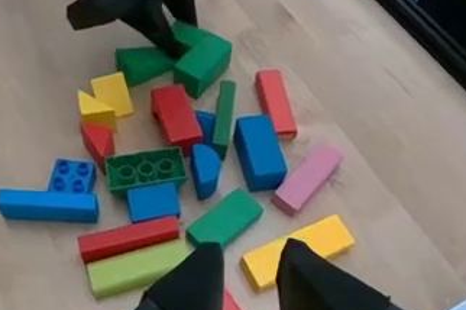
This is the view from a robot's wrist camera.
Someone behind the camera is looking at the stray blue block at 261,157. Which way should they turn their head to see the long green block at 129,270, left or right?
Left.
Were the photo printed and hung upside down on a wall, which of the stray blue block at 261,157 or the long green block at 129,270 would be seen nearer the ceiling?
The long green block.
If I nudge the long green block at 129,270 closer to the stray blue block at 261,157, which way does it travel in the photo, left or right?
Right.
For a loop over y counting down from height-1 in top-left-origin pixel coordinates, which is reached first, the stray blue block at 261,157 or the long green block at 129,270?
The long green block.
